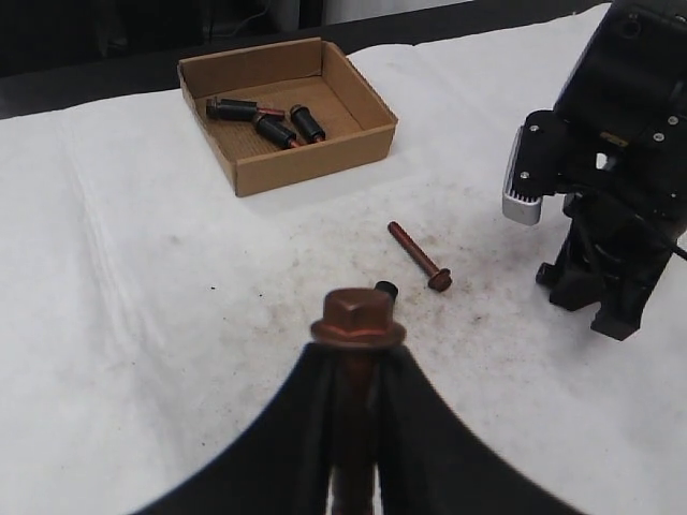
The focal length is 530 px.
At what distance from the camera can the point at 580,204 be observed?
339mm

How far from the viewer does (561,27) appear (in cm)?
73.8

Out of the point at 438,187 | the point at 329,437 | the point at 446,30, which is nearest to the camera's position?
the point at 329,437

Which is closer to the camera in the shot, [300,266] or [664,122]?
[664,122]

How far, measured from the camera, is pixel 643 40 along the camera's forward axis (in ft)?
0.866

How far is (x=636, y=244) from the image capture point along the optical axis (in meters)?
0.324

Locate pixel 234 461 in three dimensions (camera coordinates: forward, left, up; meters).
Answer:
(0.072, 0.015, -0.031)

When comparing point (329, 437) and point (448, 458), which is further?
point (329, 437)

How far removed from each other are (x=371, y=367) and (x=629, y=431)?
326 millimetres

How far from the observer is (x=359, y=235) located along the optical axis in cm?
43.9

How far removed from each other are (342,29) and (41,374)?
1.674ft

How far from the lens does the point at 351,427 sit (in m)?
0.109

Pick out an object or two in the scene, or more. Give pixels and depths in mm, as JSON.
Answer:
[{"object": "copper bolt", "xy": [359, 319], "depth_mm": 108}]

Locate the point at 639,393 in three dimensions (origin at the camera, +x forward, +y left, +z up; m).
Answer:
(0.375, -0.207, -0.111)

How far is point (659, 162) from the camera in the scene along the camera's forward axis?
0.293 metres

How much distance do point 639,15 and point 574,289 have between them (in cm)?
18.3

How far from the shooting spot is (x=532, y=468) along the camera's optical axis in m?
0.330

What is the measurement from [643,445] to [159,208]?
387 millimetres
